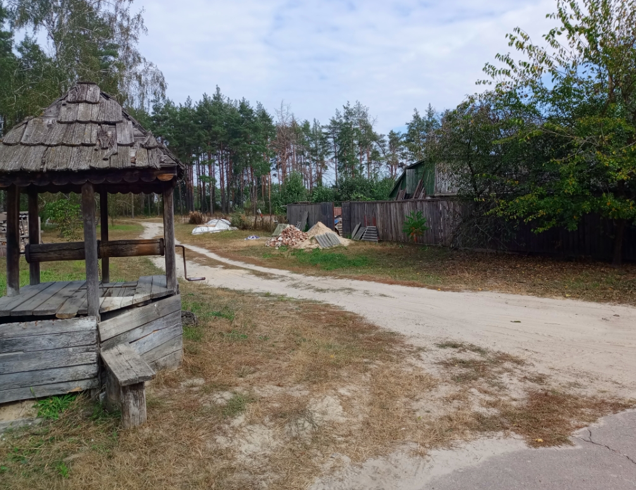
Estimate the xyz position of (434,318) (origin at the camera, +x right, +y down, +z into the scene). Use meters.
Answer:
(2.06, 1.30, 7.68)

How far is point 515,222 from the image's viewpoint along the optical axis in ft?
45.7

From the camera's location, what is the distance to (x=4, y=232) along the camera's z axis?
57.7 feet

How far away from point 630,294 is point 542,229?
2726mm

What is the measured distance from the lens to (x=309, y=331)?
6875mm

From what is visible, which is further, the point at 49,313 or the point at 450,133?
the point at 450,133

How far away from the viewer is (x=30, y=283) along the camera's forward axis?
6.22 meters

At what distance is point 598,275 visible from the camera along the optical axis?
10.3 meters

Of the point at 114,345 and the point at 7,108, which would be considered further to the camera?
the point at 7,108

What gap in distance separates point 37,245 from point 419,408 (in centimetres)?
463

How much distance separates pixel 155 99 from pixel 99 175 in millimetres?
27512

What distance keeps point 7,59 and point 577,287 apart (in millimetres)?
27512

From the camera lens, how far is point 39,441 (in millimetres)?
3738

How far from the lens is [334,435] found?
150 inches

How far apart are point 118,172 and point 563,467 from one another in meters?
4.83

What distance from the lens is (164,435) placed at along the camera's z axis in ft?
12.4

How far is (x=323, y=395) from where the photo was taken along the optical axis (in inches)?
180

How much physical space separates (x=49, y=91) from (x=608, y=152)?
21663 millimetres

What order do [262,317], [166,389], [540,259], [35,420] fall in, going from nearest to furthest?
[35,420] < [166,389] < [262,317] < [540,259]

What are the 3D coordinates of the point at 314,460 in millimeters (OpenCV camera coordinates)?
(-28, 1681, 3421)

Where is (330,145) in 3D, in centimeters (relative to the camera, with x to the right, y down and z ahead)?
(145, -1184, 5188)

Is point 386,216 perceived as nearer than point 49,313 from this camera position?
No

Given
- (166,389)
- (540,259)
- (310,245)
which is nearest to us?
(166,389)
